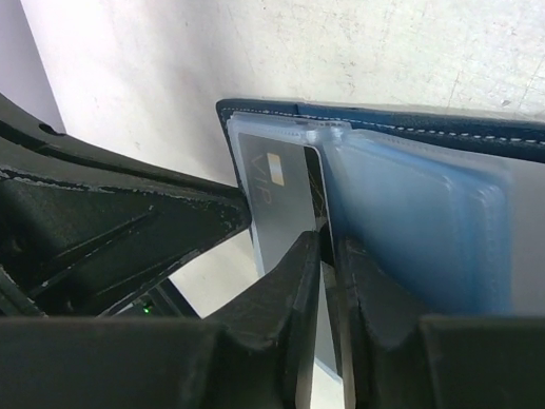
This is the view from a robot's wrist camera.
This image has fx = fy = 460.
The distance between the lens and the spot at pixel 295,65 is 146 mm.
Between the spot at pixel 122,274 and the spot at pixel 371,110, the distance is 120 mm.
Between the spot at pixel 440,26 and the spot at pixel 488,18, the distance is 12 mm.
